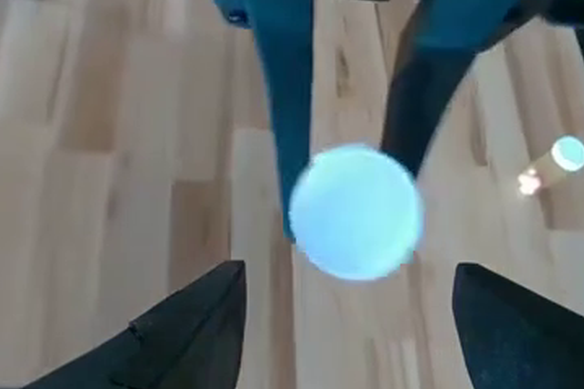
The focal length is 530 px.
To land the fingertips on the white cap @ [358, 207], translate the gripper 0.1 cm to the left, 1.8 cm up and 0.1 cm back.
